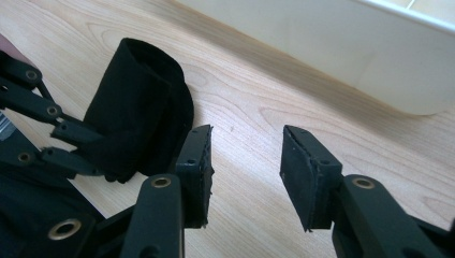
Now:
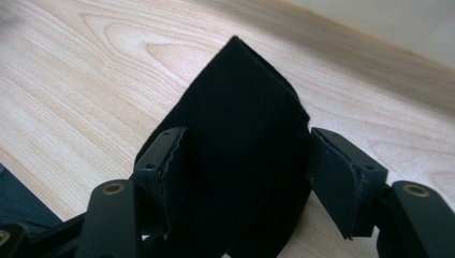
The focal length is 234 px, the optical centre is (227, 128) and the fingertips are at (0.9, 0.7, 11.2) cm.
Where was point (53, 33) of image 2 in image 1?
[64, 34]
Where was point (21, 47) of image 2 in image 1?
[40, 42]
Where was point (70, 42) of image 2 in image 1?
[75, 40]
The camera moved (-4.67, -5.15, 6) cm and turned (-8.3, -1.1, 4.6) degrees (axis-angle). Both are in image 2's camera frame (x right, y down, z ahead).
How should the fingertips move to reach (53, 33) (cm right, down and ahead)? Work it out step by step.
In image 1: (64, 34)
Lens distortion: small
With the camera's turn undone = (64, 34) rotated by (8.3, 1.1, -4.6) degrees = (51, 8)
Parallax in y = 8 - 33 = -25 px
Pixels from centre = 8 - 128 = -120 px
Depth = (focal length · move down - pixels from centre · move ahead) / parallax = (234 · (-5.15) - (-120) · 6) / (-25) = (-1205.1 - (-720)) / (-25) = -485.1 / (-25) = 19.4 cm
Right of the camera = (x - centre x) · depth / focal length = (53 - 227) · 19.4 / 234 = -14.4 cm
Down from the camera = (y - centre y) · depth / focal length = (33 - 128) · 19.4 / 234 = -7.9 cm
Offset = (right, down, depth) - fingertips = (-14.4, -7.9, 19.4) - (0.9, 0.7, 11.2) = (-15.3, -8.6, 8.2) cm
Between the fingers? no
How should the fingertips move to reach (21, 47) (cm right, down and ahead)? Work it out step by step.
In image 1: (40, 42)
Lens distortion: small
With the camera's turn undone = (40, 42) rotated by (8.3, 1.1, -4.6) degrees = (28, 19)
Parallax in y = 19 - 47 = -28 px
Pixels from centre = 19 - 128 = -109 px
Depth = (focal length · move down - pixels from centre · move ahead) / parallax = (234 · (-5.15) - (-109) · 6) / (-28) = (-1205.1 - (-654)) / (-28) = -551.1 / (-28) = 19.7 cm
Right of the camera = (x - centre x) · depth / focal length = (21 - 227) · 19.7 / 234 = -17.3 cm
Down from the camera = (y - centre y) · depth / focal length = (47 - 128) · 19.7 / 234 = -6.8 cm
Offset = (right, down, depth) - fingertips = (-17.3, -6.8, 19.7) - (0.9, 0.7, 11.2) = (-18.2, -7.5, 8.5) cm
Between the fingers? no
